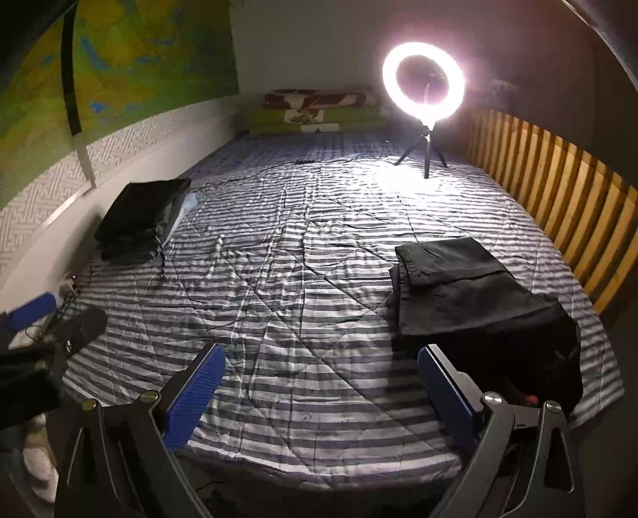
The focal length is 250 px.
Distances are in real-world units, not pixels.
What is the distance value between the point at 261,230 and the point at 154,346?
0.323 meters

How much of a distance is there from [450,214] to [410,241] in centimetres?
16.8

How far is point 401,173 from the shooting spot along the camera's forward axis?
70.2cm

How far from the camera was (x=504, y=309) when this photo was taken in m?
0.249

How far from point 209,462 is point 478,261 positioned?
45.9cm

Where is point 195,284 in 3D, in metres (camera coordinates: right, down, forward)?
(-0.230, 0.015, 0.419)

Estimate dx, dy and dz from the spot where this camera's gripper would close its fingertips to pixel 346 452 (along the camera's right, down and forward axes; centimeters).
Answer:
(2.7, 14.6, 7.8)

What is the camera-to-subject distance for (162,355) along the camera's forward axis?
314 mm

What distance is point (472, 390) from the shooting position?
0.068 m

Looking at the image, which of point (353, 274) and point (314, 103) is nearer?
point (353, 274)

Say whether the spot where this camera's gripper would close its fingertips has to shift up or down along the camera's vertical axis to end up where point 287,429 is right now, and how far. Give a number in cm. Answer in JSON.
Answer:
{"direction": "down", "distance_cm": 13.1}

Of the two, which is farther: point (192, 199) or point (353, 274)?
point (192, 199)

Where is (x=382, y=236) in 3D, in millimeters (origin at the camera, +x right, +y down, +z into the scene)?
(122, -79, 463)

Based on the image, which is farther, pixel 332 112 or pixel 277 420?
pixel 332 112

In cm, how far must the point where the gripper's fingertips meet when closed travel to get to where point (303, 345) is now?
19.2

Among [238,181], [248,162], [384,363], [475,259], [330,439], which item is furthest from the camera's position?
[248,162]

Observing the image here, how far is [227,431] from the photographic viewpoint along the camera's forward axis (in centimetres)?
23.0

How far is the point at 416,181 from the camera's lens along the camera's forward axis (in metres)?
0.651

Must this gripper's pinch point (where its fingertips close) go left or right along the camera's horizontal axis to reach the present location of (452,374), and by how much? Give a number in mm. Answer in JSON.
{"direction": "right", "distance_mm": 49}

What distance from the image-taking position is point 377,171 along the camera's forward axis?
717 millimetres

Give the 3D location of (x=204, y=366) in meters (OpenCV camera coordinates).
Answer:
(-0.046, 0.036, 0.087)

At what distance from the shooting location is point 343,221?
51.4 centimetres

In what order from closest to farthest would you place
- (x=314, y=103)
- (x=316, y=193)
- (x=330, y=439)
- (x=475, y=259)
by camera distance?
1. (x=330, y=439)
2. (x=475, y=259)
3. (x=316, y=193)
4. (x=314, y=103)

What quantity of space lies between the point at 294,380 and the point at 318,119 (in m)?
1.409

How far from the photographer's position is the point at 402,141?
3.376 feet

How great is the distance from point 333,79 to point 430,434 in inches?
75.21

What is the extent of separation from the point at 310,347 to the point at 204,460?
199 mm
